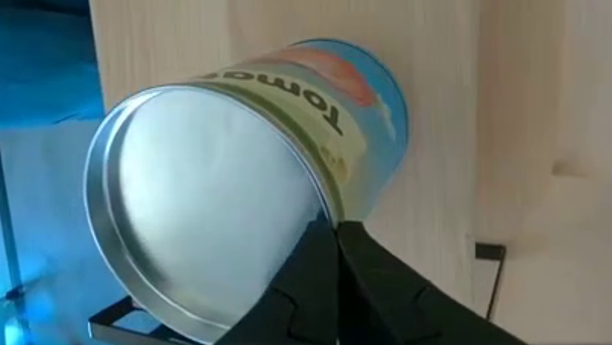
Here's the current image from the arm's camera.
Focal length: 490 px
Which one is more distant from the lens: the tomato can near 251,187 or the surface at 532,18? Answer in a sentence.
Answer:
In terms of distance to the camera, between the tomato can near 251,187 and the surface at 532,18 the larger belongs to the surface at 532,18.
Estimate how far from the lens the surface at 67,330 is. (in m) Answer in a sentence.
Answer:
Along the camera's viewing axis, the surface at 67,330 is 1.914 m out.
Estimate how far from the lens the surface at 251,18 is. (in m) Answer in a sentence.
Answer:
In this image, the depth of the surface at 251,18 is roughly 0.215 m.
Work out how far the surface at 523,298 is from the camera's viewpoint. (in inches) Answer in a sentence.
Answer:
The estimated depth of the surface at 523,298 from the camera is 13.5 in.
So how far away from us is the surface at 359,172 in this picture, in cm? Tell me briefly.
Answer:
The surface at 359,172 sits 12.9 cm from the camera.
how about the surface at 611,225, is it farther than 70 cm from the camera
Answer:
No
